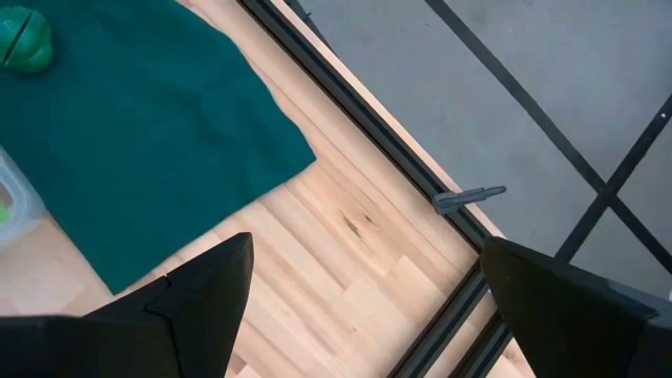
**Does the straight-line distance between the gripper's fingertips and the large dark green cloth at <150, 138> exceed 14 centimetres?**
Yep

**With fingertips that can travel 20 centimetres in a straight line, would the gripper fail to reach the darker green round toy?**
Yep

